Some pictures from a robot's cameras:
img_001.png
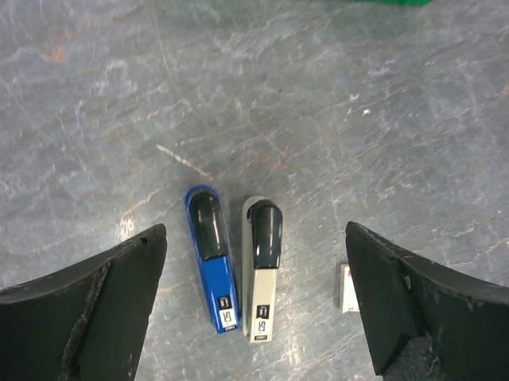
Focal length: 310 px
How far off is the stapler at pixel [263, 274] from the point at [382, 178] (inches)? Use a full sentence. The distance of the point at [382, 178] from the stapler at pixel [263, 274] is about 7.9 inches.
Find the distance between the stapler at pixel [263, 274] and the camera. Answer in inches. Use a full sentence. The estimated depth of the stapler at pixel [263, 274] from the camera is 12.0 inches.
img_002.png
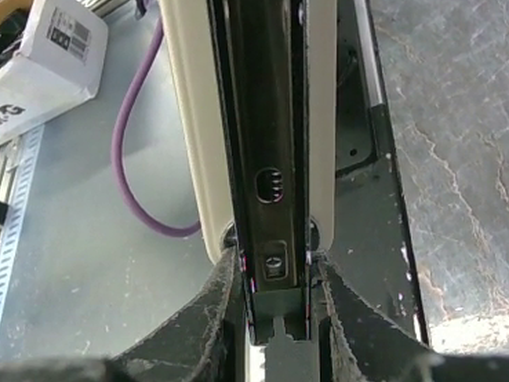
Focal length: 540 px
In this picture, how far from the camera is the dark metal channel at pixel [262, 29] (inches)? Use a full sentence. From where the picture was taken, the dark metal channel at pixel [262, 29] is about 3.7 inches away.
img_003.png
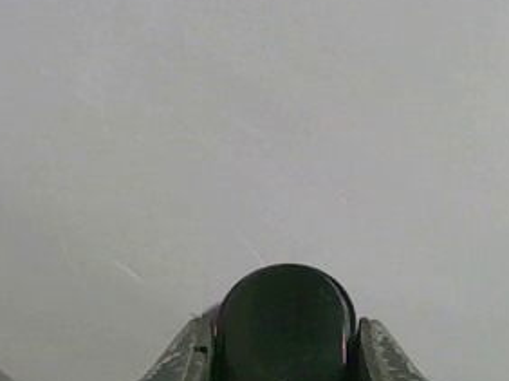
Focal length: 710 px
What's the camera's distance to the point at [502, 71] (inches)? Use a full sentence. Along the camera's viewing axis, the point at [502, 71] is 27.6 inches out.
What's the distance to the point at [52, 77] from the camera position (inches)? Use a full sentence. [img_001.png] From the look of it, the point at [52, 77] is 12.3 inches from the camera.
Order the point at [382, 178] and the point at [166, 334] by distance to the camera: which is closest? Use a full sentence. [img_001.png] Of the point at [382, 178] and the point at [166, 334], nearest the camera position is the point at [166, 334].
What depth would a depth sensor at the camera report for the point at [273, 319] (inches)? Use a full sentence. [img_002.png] The camera is separated from the point at [273, 319] by 5.4 inches.
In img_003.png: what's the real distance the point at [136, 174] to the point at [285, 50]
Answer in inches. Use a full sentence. The distance separating the point at [136, 174] and the point at [285, 50] is roughly 8.4 inches.
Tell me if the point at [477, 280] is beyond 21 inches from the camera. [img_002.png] No.
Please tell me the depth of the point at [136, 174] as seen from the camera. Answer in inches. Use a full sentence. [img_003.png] The point at [136, 174] appears at a camera distance of 31.3 inches.
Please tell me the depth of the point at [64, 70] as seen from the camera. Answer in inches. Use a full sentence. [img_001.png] The camera is separated from the point at [64, 70] by 12.4 inches.
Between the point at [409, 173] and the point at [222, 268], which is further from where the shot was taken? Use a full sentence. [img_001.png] When the point at [222, 268] and the point at [409, 173] are compared by camera distance, the farther is the point at [409, 173].
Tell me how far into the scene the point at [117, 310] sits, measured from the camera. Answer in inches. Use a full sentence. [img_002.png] Along the camera's viewing axis, the point at [117, 310] is 19.6 inches out.
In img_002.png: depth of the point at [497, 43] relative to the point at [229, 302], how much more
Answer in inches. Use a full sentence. The depth of the point at [497, 43] exceeds that of the point at [229, 302] by 10.8 inches.
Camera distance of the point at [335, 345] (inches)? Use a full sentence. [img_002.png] Relative to the camera, the point at [335, 345] sits at a depth of 3.3 inches.
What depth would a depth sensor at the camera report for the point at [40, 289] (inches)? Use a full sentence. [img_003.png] The distance between the lens and the point at [40, 289] is 32.5 inches.
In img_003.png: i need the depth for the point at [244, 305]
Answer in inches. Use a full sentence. The depth of the point at [244, 305] is 5.3 inches.
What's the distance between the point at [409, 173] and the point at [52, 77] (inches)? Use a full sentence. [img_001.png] The straight-line distance between the point at [409, 173] and the point at [52, 77] is 16.7 inches.
